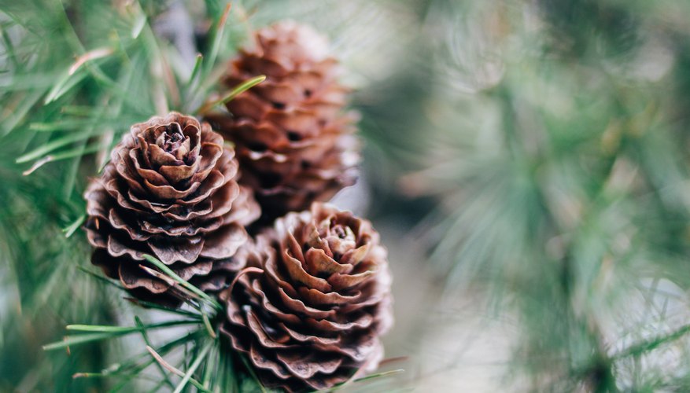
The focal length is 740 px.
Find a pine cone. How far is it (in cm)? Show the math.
Position in the image: (289, 121)
Edge pixels: (278, 23), (299, 211)
Size in the image = √((299 - 278)² + (211 - 23)²) = 189 px
Actual size ≈ 2.9 cm
Depth = focal length × actual size / size in the image = 740 × 2.9 / 189 = 11.4 cm
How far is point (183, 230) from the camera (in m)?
0.095
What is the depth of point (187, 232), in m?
0.096
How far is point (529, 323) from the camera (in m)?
0.149
